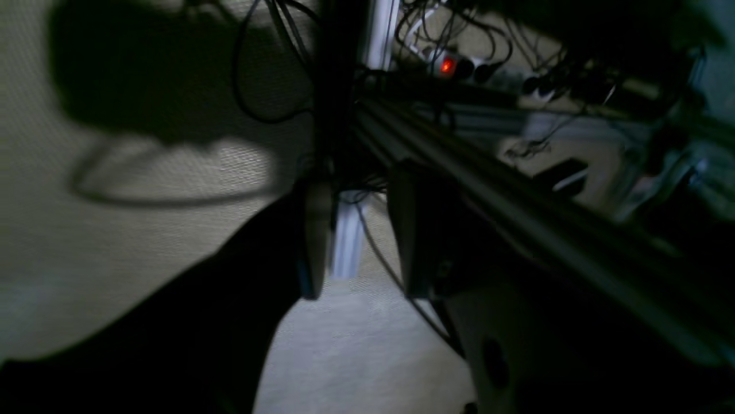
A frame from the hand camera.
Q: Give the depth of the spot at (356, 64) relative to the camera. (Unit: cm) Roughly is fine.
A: 52
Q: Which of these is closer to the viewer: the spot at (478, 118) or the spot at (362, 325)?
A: spot at (478, 118)
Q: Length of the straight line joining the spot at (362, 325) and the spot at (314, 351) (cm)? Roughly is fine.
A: 15
